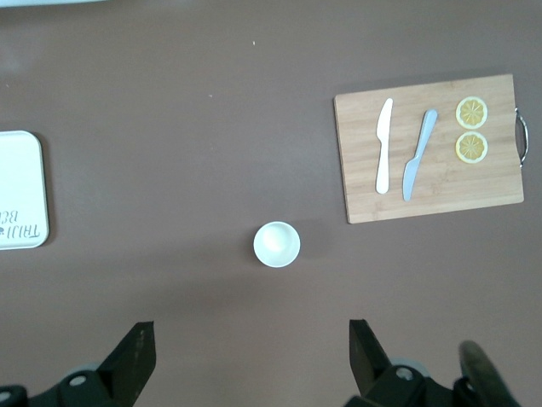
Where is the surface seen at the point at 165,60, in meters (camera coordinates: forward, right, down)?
(0.618, -0.197, -0.268)

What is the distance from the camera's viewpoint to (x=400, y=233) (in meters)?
0.62

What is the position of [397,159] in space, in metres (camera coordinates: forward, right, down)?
(0.604, 0.233, -0.080)

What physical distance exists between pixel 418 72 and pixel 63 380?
68.2 centimetres

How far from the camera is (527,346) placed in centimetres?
62.2

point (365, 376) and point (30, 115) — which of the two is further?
point (30, 115)

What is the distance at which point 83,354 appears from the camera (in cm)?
63.4

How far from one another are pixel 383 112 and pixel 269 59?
0.23 metres

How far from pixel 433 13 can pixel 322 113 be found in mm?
278

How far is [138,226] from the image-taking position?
627 millimetres

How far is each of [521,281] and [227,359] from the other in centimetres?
58.1

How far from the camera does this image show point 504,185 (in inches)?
23.86

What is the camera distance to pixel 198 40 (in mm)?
616

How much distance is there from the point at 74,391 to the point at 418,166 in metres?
0.62

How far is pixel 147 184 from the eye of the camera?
0.62 meters

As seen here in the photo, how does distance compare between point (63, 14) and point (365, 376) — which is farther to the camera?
point (63, 14)

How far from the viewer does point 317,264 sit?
0.62 m

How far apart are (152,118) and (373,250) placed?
0.49m

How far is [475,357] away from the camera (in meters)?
0.17

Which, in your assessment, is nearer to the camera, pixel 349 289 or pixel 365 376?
pixel 365 376

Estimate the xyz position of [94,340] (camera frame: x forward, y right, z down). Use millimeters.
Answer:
(633, -342, 264)
